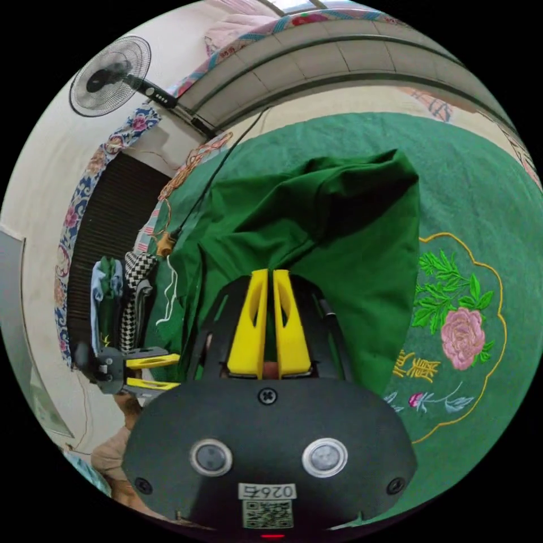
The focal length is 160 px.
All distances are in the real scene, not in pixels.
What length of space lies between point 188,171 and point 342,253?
910 millimetres

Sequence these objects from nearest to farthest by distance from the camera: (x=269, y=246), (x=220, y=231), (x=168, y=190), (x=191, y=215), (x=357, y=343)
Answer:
(x=357, y=343) → (x=269, y=246) → (x=220, y=231) → (x=191, y=215) → (x=168, y=190)

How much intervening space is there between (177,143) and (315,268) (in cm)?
186.0

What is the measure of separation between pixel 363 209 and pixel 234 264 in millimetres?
259

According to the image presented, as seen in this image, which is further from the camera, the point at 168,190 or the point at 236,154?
the point at 168,190

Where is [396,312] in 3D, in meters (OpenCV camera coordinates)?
(0.165, 0.050, 0.165)

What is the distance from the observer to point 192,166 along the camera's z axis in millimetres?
692

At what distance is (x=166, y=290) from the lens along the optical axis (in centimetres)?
54.3

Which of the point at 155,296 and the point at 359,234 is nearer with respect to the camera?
the point at 359,234

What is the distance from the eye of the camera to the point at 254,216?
283 mm

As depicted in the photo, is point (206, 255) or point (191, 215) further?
point (191, 215)

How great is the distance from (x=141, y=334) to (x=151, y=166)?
4.227ft

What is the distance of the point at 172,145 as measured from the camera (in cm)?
106.4

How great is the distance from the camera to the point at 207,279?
0.36m

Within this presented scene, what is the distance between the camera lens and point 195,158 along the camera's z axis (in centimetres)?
69.8

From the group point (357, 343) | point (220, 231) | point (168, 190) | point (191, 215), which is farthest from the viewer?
point (168, 190)

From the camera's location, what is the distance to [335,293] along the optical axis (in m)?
0.21

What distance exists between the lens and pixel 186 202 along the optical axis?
58.9 centimetres

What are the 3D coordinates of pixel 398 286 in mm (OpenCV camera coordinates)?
(170, 16, 170)

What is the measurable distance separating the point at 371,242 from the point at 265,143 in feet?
1.38

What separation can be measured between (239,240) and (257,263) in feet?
0.21

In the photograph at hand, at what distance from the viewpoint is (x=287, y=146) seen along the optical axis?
326 mm

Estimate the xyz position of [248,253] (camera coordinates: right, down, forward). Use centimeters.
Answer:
(-4.4, -4.0, 30.4)
